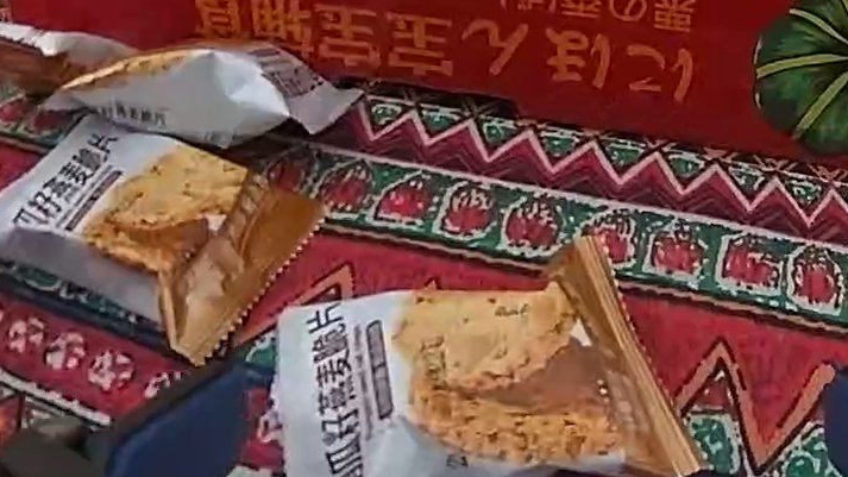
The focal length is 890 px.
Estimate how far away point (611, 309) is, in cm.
17.4
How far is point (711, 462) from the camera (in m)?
0.17
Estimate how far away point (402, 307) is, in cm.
17.6
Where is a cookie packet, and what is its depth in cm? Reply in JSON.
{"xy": [428, 403], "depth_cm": 15.6}
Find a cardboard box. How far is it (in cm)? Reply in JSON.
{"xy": [580, 17], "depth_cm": 23.4}
